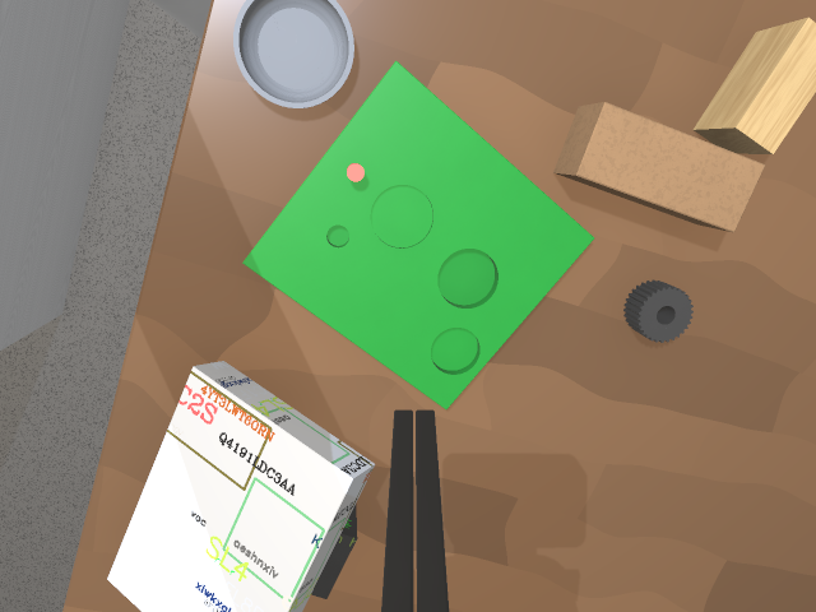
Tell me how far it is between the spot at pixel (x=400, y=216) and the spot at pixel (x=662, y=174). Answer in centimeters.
about 16 centimetres
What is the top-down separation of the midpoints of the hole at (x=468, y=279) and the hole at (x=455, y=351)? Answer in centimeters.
about 5 centimetres
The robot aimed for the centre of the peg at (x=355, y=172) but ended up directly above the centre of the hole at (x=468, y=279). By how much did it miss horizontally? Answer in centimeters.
about 10 centimetres
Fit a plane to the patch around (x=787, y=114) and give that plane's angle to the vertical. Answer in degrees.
about 90°
